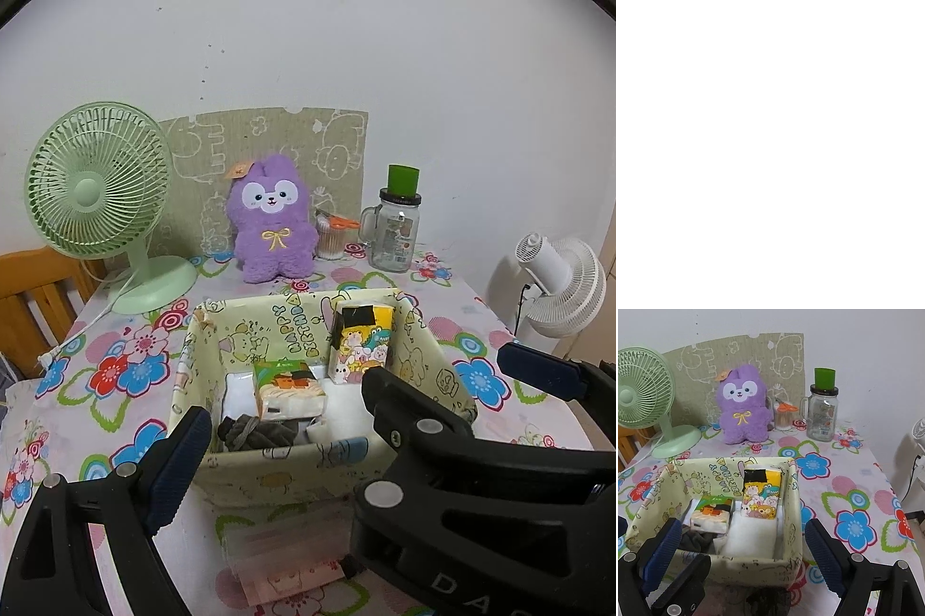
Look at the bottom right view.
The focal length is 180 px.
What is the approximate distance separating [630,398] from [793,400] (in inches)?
17.88

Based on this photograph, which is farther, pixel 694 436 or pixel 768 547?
pixel 694 436

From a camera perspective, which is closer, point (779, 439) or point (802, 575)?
point (802, 575)

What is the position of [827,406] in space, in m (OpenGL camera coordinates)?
(0.139, 0.134, -0.402)

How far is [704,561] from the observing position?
0.090 metres

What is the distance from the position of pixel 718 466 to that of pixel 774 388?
359mm

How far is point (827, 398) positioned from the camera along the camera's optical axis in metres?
0.391

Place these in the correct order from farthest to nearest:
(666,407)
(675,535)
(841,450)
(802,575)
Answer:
(841,450), (666,407), (802,575), (675,535)

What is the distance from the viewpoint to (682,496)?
27.1cm

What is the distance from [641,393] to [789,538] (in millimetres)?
388

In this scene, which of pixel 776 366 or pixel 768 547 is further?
pixel 776 366

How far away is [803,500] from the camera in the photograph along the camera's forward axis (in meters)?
0.309

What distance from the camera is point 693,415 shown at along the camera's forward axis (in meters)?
0.559

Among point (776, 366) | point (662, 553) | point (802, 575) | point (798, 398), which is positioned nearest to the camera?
point (662, 553)

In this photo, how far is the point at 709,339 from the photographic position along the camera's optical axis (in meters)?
0.407

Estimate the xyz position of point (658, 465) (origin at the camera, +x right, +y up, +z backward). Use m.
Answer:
(-0.303, -0.005, -0.408)

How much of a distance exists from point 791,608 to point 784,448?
0.350m

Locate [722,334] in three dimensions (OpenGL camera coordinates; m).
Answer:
(-0.123, 0.371, -0.402)

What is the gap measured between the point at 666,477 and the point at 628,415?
22.9cm

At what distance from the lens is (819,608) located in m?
0.164

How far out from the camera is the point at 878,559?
0.681 ft

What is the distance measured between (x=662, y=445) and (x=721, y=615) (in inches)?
18.38

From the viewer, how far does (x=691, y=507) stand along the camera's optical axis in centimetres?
29.0
